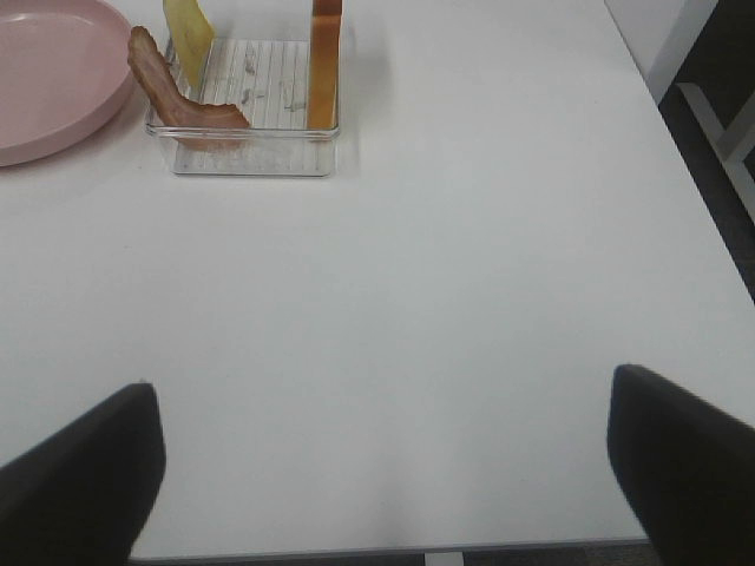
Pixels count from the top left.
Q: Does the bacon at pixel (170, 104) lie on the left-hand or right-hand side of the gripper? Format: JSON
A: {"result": "left"}
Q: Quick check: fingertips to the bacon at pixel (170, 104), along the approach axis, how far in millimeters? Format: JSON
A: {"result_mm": 338}
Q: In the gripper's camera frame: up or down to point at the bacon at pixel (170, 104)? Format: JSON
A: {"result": "up"}
